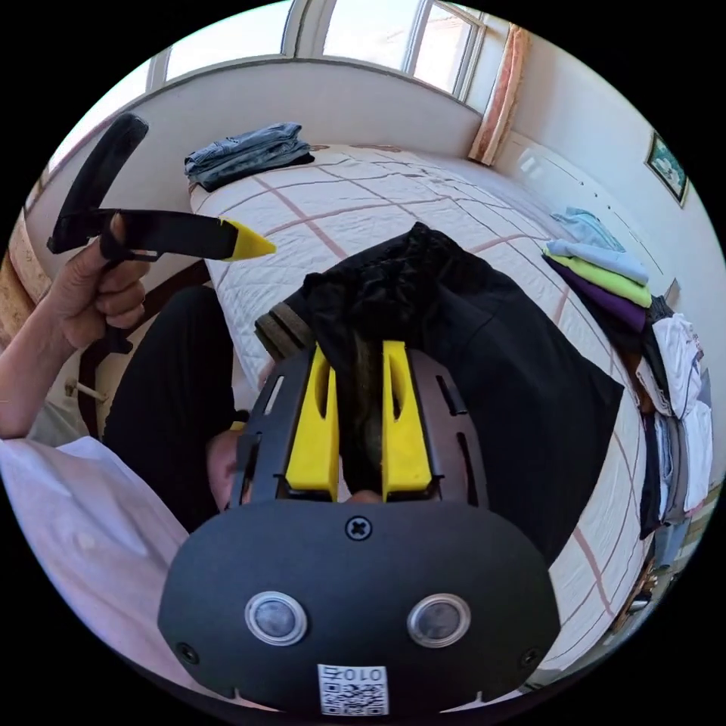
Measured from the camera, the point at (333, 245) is 258 millimeters away.
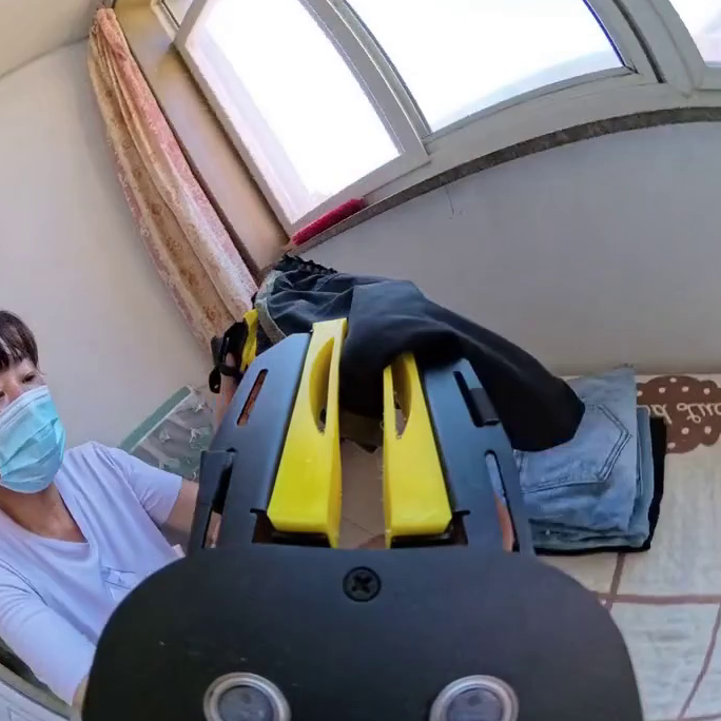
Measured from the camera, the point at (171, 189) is 876 millimeters away.
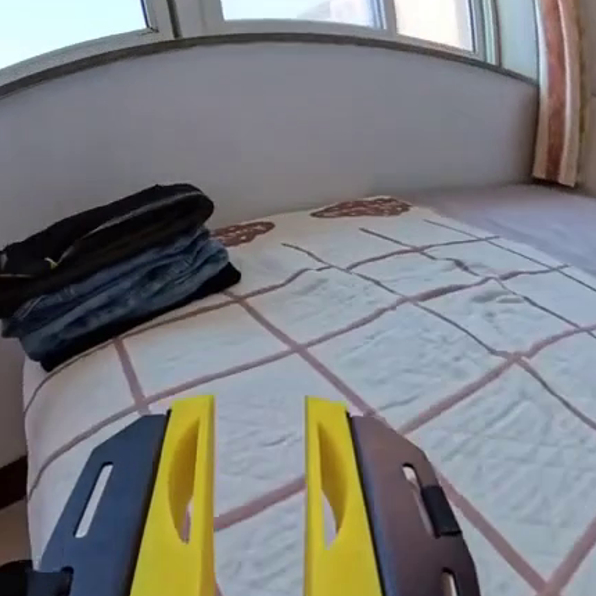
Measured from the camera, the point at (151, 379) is 432 millimeters away.
